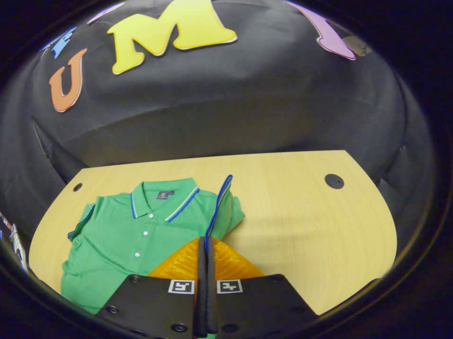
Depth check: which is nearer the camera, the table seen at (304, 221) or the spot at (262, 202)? the table seen at (304, 221)
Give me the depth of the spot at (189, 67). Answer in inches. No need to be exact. 11in
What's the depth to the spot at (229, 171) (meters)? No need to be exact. 0.39m
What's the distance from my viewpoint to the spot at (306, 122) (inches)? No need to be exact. 14in
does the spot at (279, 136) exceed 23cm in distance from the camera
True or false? true
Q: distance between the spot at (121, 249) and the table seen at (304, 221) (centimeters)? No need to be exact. 35cm
